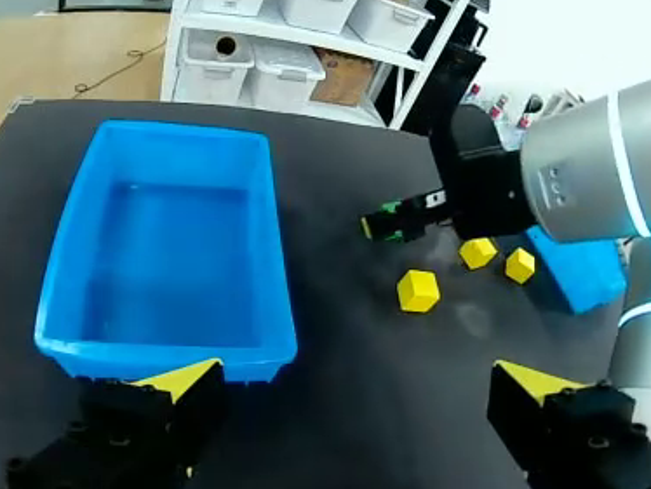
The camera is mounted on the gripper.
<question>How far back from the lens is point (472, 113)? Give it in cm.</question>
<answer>28.5 cm</answer>
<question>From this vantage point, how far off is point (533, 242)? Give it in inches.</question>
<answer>20.4 in</answer>
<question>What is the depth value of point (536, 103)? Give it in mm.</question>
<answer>1898 mm</answer>
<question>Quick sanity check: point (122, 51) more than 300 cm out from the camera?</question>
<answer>No</answer>
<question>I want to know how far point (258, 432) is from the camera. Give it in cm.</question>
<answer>24.3 cm</answer>
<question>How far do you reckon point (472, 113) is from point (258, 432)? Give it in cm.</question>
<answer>31.1 cm</answer>
